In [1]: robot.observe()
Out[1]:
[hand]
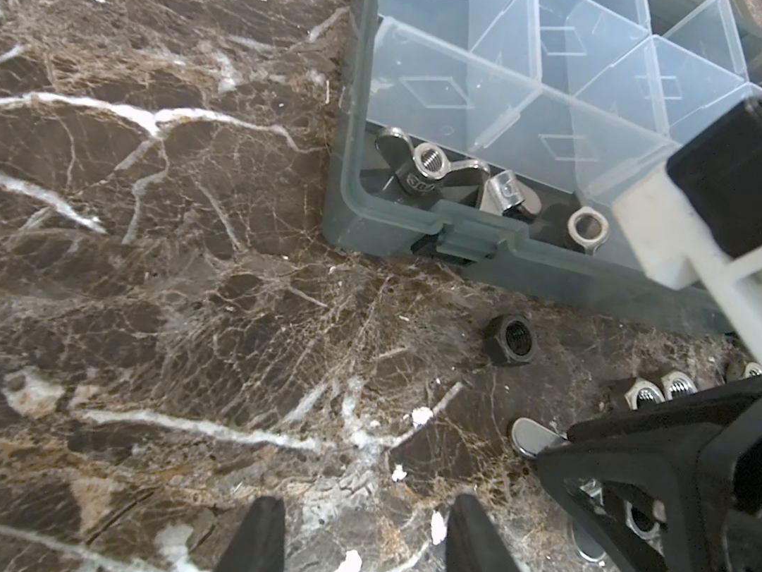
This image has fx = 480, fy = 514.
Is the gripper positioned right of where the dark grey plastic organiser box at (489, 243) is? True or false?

false

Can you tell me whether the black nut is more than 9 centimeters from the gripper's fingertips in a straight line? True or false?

true

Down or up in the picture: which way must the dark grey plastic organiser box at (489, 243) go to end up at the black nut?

down

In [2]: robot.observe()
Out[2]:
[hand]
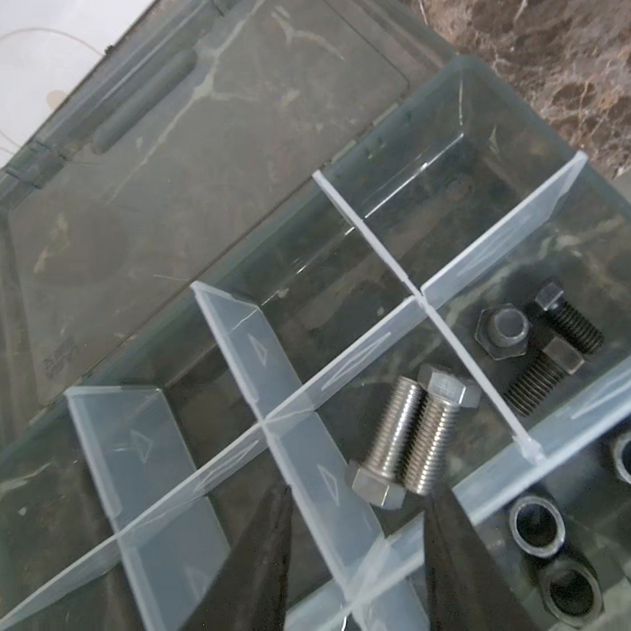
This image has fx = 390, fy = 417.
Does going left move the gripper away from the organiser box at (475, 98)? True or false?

true

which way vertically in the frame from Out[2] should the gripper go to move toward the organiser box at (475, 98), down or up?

up

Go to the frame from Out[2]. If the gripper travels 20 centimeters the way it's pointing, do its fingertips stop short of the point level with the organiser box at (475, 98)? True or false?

false

